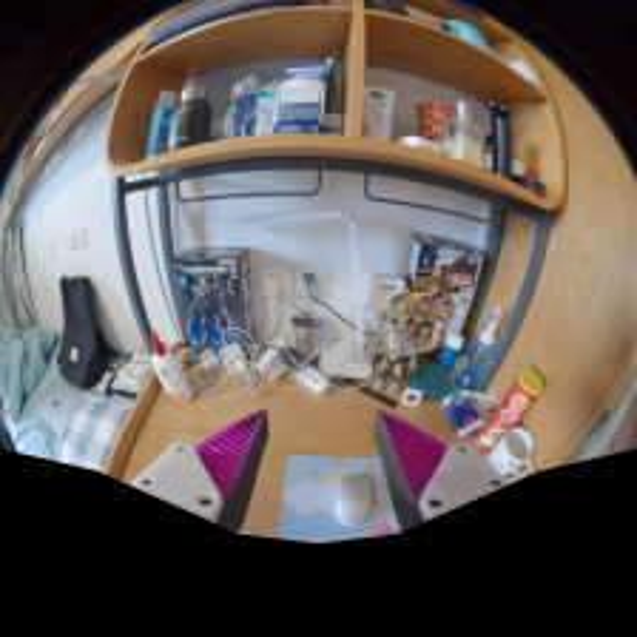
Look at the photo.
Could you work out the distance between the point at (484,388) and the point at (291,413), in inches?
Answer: 21.1 in or so.
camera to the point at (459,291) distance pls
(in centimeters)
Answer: About 57.7 cm.
